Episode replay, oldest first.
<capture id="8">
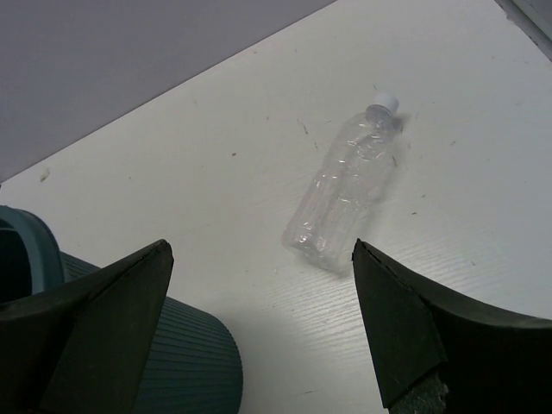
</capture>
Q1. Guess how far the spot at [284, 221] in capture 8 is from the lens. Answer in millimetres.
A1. 418 millimetres

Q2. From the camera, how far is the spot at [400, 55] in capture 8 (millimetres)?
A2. 449 millimetres

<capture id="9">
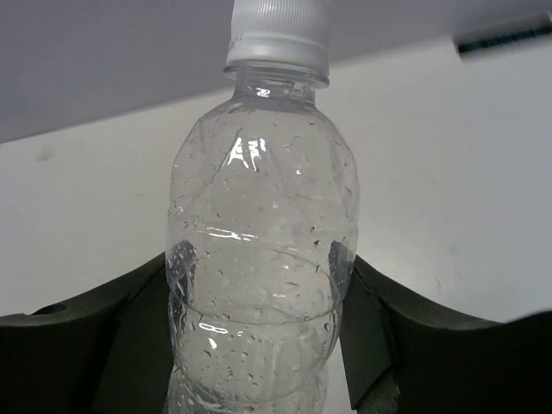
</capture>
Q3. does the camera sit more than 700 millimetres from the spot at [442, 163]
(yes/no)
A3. no

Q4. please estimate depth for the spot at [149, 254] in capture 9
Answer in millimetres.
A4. 469 millimetres

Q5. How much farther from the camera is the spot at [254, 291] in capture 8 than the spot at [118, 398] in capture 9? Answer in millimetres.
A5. 315 millimetres

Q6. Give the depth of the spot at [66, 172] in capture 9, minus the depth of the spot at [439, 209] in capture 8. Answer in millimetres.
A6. 227 millimetres

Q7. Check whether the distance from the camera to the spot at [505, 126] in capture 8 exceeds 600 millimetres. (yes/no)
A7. no

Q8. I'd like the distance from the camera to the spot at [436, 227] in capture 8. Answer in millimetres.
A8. 340 millimetres

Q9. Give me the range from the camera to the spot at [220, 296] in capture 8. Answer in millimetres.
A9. 411 millimetres

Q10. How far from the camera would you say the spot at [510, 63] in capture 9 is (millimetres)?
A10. 397 millimetres

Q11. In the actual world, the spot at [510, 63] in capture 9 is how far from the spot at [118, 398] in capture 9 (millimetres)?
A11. 500 millimetres

